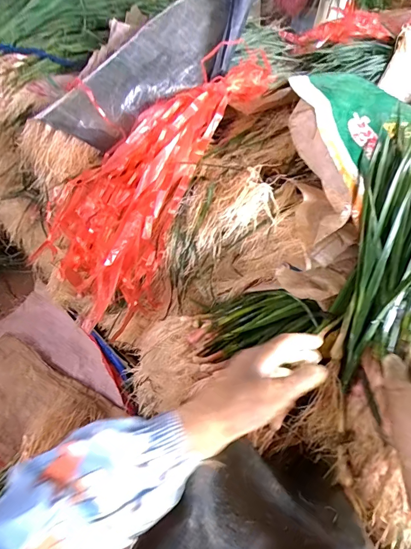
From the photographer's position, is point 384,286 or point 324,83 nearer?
point 384,286

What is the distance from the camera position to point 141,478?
285 mm

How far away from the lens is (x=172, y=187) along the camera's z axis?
22.03 inches

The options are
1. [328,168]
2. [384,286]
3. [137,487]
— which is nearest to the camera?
[137,487]

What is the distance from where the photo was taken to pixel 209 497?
317mm

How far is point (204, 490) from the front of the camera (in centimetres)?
31.8

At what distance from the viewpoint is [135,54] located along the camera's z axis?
2.215ft

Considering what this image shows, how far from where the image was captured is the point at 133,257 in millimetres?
635

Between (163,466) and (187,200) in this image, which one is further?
(187,200)

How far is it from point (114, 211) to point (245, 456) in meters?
0.441

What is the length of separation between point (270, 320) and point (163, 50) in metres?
0.537

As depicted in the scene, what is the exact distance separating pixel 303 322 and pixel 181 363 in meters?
0.172

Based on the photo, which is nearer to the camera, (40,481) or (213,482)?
(40,481)

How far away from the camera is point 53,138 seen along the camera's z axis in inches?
26.47

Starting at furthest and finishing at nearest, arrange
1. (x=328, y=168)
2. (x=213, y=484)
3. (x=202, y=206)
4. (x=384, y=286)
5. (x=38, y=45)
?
(x=38, y=45), (x=202, y=206), (x=328, y=168), (x=384, y=286), (x=213, y=484)

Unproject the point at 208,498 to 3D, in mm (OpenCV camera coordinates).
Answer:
(3, 193, 314)

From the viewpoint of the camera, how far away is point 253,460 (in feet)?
1.325

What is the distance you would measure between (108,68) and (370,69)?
0.773 m

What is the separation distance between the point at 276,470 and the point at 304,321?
20.3 cm

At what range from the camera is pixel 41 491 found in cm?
27.7

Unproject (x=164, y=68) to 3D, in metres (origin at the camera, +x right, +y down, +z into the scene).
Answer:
(-0.076, -0.384, 0.678)

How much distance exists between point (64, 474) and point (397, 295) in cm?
37.7

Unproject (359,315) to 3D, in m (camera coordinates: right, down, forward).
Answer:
(0.181, 0.049, 0.429)
